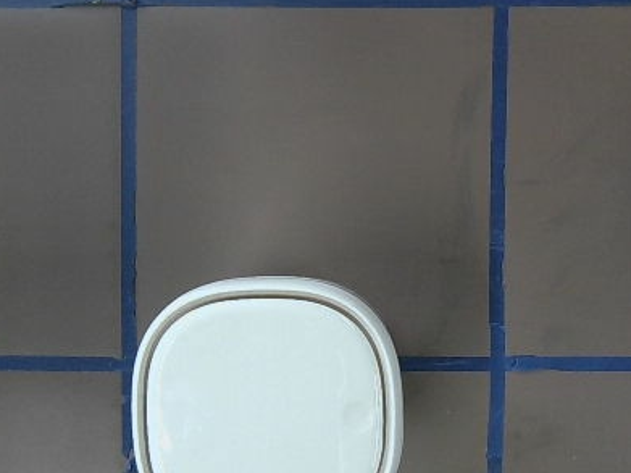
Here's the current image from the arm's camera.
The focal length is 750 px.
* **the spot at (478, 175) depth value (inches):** 19.1
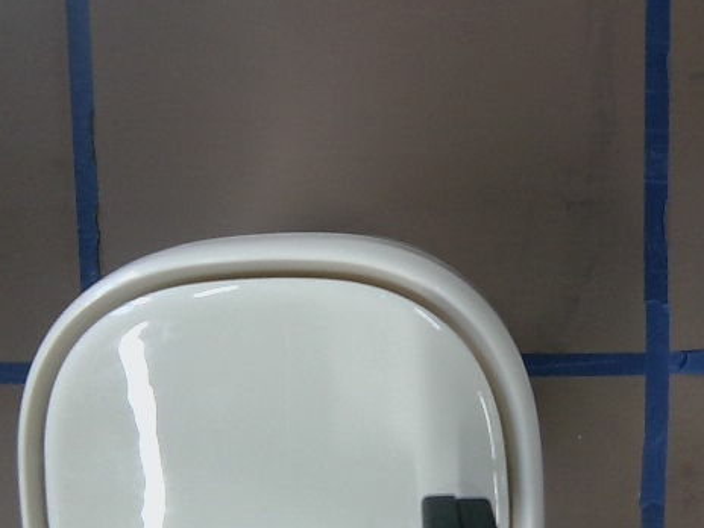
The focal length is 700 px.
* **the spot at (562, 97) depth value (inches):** 11.2
